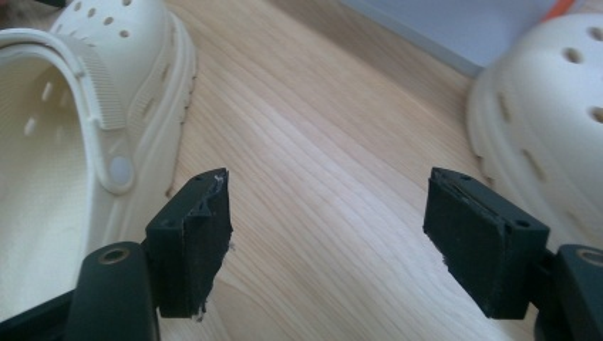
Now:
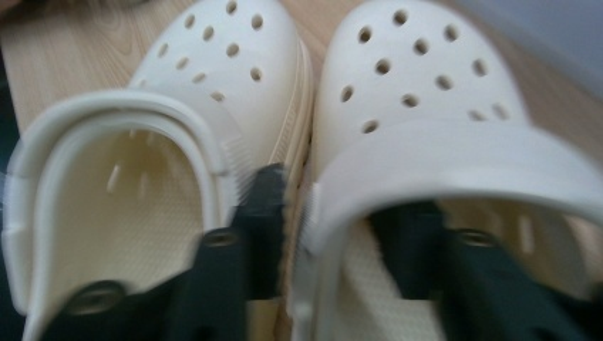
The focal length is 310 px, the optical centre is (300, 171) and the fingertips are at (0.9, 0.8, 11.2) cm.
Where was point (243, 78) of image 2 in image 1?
[114, 36]
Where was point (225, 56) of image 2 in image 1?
[102, 25]
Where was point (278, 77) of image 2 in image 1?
[143, 36]
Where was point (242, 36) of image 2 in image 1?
[115, 11]
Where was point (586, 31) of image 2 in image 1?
out of view
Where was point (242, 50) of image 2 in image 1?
[115, 20]
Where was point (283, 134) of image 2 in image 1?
[153, 76]
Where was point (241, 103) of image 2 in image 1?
[109, 48]
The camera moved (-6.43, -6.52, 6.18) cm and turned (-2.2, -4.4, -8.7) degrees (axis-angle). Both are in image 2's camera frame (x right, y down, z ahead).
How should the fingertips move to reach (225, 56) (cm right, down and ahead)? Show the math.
In image 1: (102, 25)
Lens distortion: small
With the camera's turn undone = (102, 25) rotated by (2.2, 4.4, 8.7) degrees = (155, -9)
Disparity in x = 155 - 225 = -70 px
Pixels from centre = 155 - 300 = -145 px
Depth = (focal length × move right - pixels from centre × move ahead) / disparity = (310 × (-6.43) - (-145) × 6.18) / (-70) = (-1993.3 - (-896.1)) / (-70) = -1097.2 / (-70) = 15.7 cm
Right of the camera = (x - centre x) × depth / focal length = (225 - 300) × 15.7 / 310 = -3.8 cm
Down from the camera = (y - centre y) × depth / focal length = (56 - 171) × 15.7 / 310 = -5.8 cm
Offset = (right, down, depth) - fingertips = (-3.8, -5.8, 15.7) - (0.9, 0.8, 11.2) = (-4.7, -6.6, 4.5) cm
Between the fingers? no
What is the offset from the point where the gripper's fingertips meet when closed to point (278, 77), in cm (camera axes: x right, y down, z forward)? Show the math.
In image 1: (143, 36)
Lens distortion: small
With the camera's turn undone = (143, 36) rotated by (2.2, 4.4, 8.7) degrees = (192, 6)
Disparity in x = 192 - 278 = -86 px
Pixels from centre = 192 - 300 = -108 px
Depth = (focal length × move right - pixels from centre × move ahead) / disparity = (310 × (-6.43) - (-108) × 6.18) / (-86) = (-1993.3 - (-667.44)) / (-86) = -1325.86 / (-86) = 15.4 cm
Right of the camera = (x - centre x) × depth / focal length = (278 - 300) × 15.4 / 310 = -1.1 cm
Down from the camera = (y - centre y) × depth / focal length = (77 - 171) × 15.4 / 310 = -4.7 cm
Offset = (right, down, depth) - fingertips = (-1.1, -4.7, 15.4) - (0.9, 0.8, 11.2) = (-2.0, -5.5, 4.2) cm
Between the fingers? no
